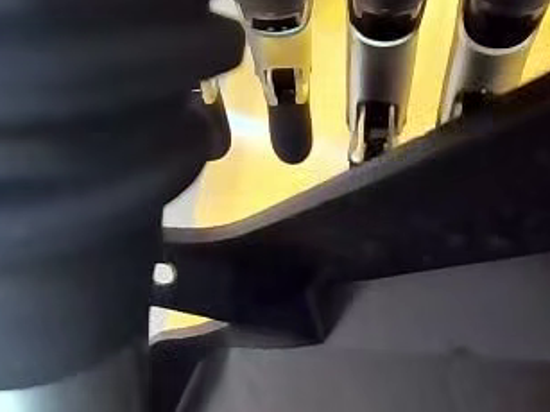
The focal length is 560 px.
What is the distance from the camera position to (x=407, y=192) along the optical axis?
9.8 centimetres

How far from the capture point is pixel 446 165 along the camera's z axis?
8.7 cm

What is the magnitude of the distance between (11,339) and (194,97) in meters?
0.040

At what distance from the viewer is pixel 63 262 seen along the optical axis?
73 millimetres

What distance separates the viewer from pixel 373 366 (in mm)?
129

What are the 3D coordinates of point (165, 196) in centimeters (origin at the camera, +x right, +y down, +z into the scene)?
(-1.4, -0.1, 7.6)

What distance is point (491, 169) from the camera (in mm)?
85

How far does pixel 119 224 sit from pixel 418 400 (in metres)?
0.074

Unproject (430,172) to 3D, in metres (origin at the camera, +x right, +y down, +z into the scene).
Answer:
(0.026, -0.005, 0.091)

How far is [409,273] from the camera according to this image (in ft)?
0.416

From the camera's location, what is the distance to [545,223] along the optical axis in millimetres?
92

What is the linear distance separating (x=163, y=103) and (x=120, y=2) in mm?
13

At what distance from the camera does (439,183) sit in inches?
3.64

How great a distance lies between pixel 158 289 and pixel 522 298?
85 mm

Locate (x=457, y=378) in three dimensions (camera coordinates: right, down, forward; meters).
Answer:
(0.036, 0.034, 0.107)

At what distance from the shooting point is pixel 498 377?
0.099 meters
